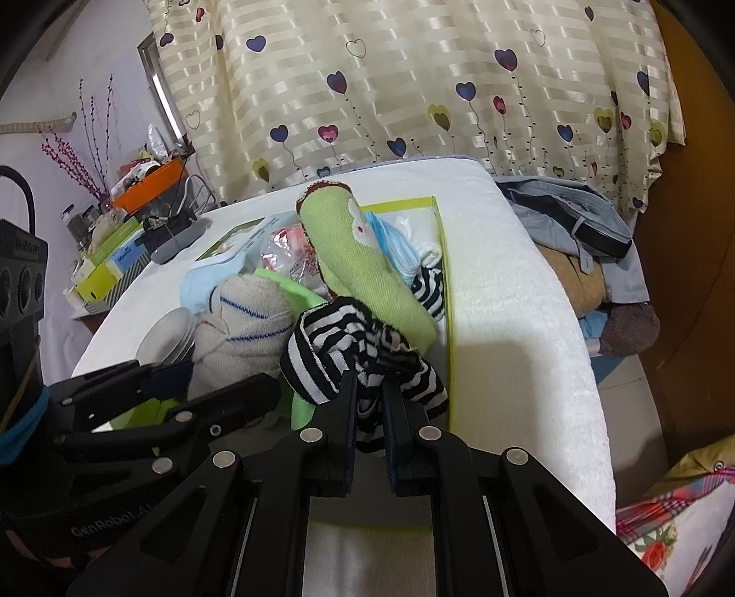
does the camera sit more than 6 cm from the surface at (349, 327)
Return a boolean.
True

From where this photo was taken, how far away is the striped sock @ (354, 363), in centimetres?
Somewhere near 11.5 cm.

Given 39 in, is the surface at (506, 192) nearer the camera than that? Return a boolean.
True

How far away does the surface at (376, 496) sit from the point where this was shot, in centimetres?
About 12.3 cm from the camera.

